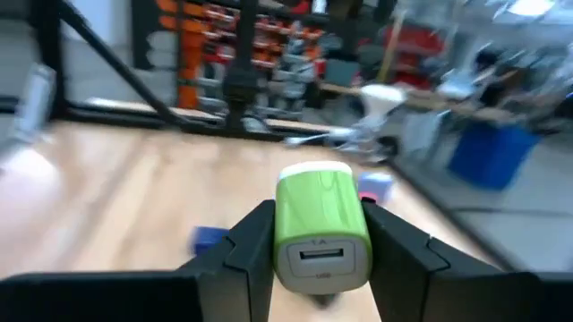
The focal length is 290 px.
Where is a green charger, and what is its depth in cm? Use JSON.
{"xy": [320, 226], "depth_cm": 7.9}
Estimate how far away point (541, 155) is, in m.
3.801
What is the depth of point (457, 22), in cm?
375.6
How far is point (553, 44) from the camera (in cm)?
328.4
